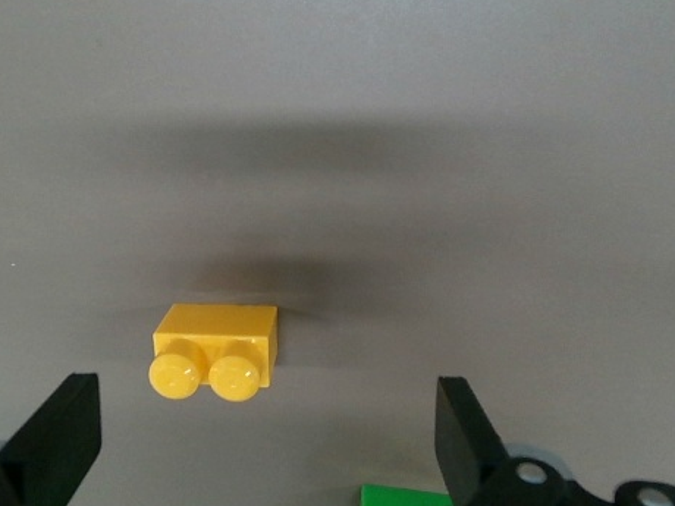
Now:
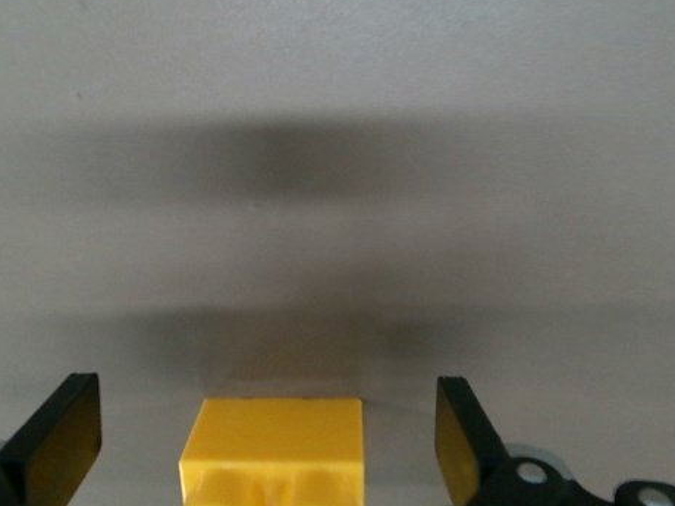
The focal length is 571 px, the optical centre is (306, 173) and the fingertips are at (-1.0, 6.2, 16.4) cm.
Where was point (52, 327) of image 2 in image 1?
[77, 254]
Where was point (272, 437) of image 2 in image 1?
[214, 323]
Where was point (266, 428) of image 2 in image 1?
[211, 318]
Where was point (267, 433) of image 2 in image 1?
[212, 321]
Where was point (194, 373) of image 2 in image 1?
[168, 285]
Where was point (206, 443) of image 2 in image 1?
[171, 325]
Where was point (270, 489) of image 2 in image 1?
[210, 349]
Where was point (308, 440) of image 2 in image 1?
[237, 325]
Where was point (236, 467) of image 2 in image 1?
[190, 337]
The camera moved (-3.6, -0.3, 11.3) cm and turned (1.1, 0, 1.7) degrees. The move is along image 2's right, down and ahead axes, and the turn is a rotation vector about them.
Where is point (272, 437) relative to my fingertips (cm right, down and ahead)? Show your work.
Match in image 1: (214, 323)
Lens distortion: small
Corrected for the turn = (214, 323) rotated by (-1.1, 0, -1.7) degrees = (218, 337)
Parallax in y = 337 - 437 = -100 px
Pixels from centre = 337 - 173 = 164 px
Depth = (focal length * move down - pixels from centre * move ahead) / parallax = (571 * (-0.3) - 164 * 11.3) / (-100) = (-171.3 - 1853.2) / (-100) = -2024.5 / (-100) = 20.2 cm
Right of the camera = (x - centre x) * depth / focal length = (272 - 306) * 20.2 / 571 = -1.2 cm
Down from the camera = (y - centre y) * depth / focal length = (437 - 173) * 20.2 / 571 = 9.3 cm
Offset = (right, down, depth) - fingertips = (-1.2, 9.3, 20.2) - (-1.0, 6.2, 16.4) = (-0.2, 3.1, 3.8) cm
Between the fingers? no
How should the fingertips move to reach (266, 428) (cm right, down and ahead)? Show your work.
Match in image 1: (211, 318)
Lens distortion: small
Corrected for the turn = (211, 318) rotated by (-1.1, 0, -1.7) degrees = (215, 333)
Parallax in y = 333 - 428 = -95 px
Pixels from centre = 333 - 173 = 160 px
Depth = (focal length * move down - pixels from centre * move ahead) / parallax = (571 * (-0.3) - 160 * 11.3) / (-95) = (-171.3 - 1808) / (-95) = -1979.3 / (-95) = 20.8 cm
Right of the camera = (x - centre x) * depth / focal length = (266 - 306) * 20.8 / 571 = -1.5 cm
Down from the camera = (y - centre y) * depth / focal length = (428 - 173) * 20.8 / 571 = 9.3 cm
Offset = (right, down, depth) - fingertips = (-1.5, 9.3, 20.8) - (-1.0, 6.2, 16.4) = (-0.5, 3.1, 4.4) cm
Between the fingers? no
